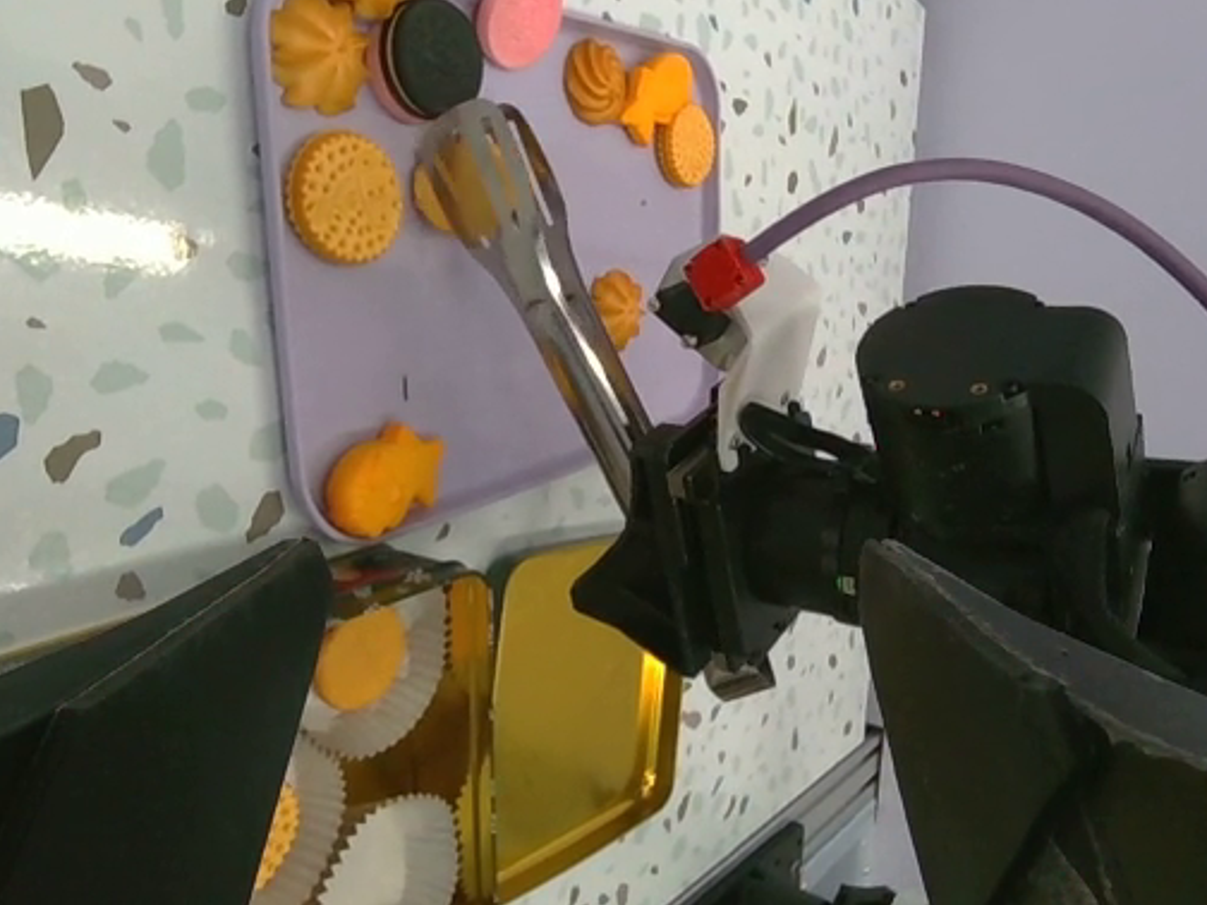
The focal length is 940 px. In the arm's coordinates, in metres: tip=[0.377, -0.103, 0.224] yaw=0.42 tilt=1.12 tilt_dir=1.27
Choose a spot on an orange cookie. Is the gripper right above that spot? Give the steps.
Orange cookie: pixel (346, 190)
Going straight down, the gripper lands at: (14, 438)
Offset right in the picture ≈ 0.108 m
Offset up in the picture ≈ 0.081 m
Picture right, in the arm's axes = (cos(yaw), sin(yaw)) = (cos(0.42), sin(0.42)) = (0.913, 0.408)
Picture up, in the arm's axes = (-sin(yaw), cos(yaw)) = (-0.408, 0.913)
Move = offset right * picture right + offset up * picture up = 0.108 * (0.913, 0.408) + 0.081 * (-0.408, 0.913) = (0.066, 0.118) m
New position = tip + move = (0.377, -0.103) + (0.066, 0.118) = (0.443, 0.015) m
Length of the move = sqrt(0.066^2 + 0.118^2) = 0.135 m
Lined up (within 0.02 m)? 0.135 >= 0.02, so no
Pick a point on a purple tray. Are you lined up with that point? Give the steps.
Purple tray: pixel (410, 338)
Going straight down, the gripper lands at: (14, 438)
Offset right in the picture ≈ 0.148 m
Offset up in the picture ≈ 0.026 m
Picture right, in the arm's axes = (cos(yaw), sin(yaw)) = (cos(0.42), sin(0.42)) = (0.913, 0.408)
Picture up, in the arm's axes = (-sin(yaw), cos(yaw)) = (-0.408, 0.913)
Move = offset right * picture right + offset up * picture up = 0.148 * (0.913, 0.408) + 0.026 * (-0.408, 0.913) = (0.125, 0.084) m
New position = tip + move = (0.377, -0.103) + (0.125, 0.084) = (0.502, -0.019) m
Length of the move = sqrt(0.125^2 + 0.084^2) = 0.151 m
Lined up (within 0.02 m)? 0.151 >= 0.02, so no
